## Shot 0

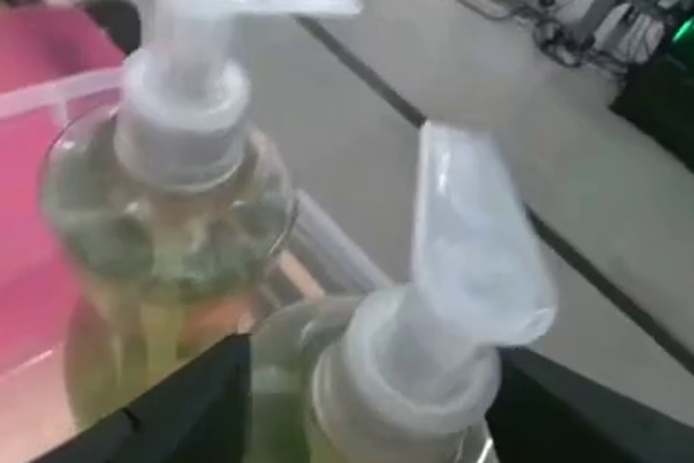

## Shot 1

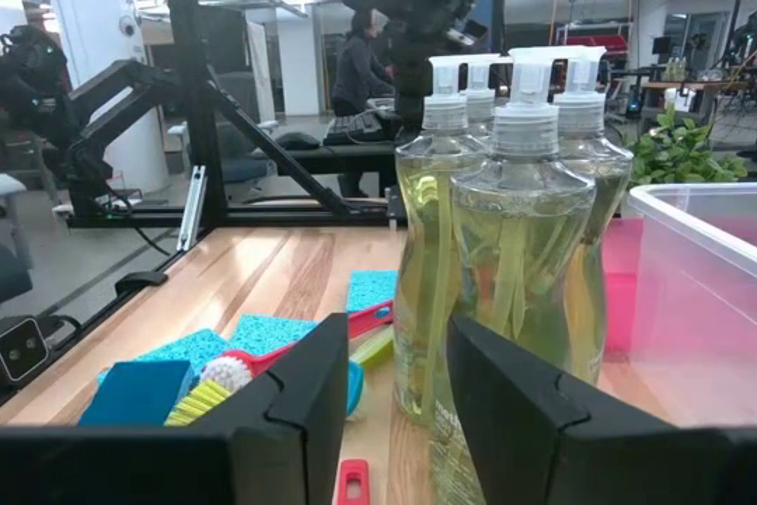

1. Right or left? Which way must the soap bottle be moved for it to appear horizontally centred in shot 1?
left
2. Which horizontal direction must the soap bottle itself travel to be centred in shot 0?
right
